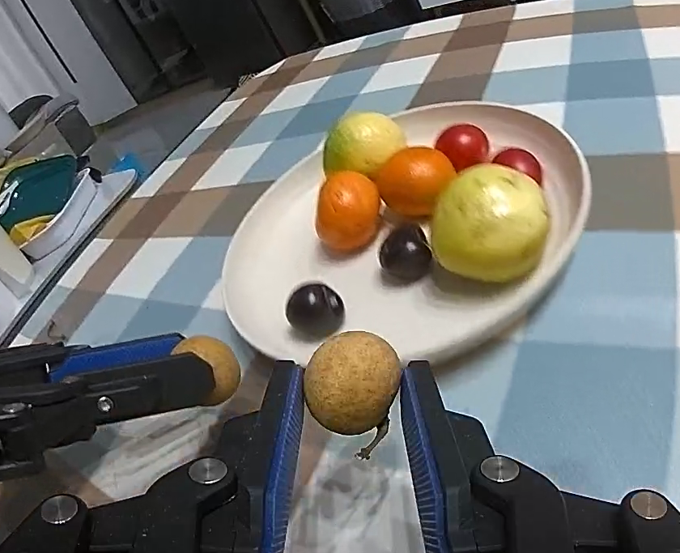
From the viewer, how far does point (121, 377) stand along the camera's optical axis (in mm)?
153

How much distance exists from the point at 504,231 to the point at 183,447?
0.586ft

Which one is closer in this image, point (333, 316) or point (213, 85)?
point (333, 316)

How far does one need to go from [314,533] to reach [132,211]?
40.6 cm

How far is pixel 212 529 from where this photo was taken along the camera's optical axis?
7.0 cm

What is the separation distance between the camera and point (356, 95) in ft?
1.460

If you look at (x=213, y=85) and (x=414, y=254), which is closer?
(x=414, y=254)

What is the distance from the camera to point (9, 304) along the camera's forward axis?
0.698 m

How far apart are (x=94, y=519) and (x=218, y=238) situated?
29.9 centimetres

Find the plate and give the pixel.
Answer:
(574, 189)

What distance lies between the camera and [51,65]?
297.1cm

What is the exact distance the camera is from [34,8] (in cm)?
259.0

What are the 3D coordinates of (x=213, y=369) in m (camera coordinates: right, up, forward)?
(-0.047, -0.034, 0.177)

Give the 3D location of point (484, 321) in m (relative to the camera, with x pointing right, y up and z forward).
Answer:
(0.051, -0.016, 0.172)

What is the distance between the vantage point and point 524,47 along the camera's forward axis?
0.383 metres

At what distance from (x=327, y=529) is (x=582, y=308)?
13.4 cm

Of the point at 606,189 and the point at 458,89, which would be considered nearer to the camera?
the point at 606,189

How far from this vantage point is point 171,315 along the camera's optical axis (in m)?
0.313
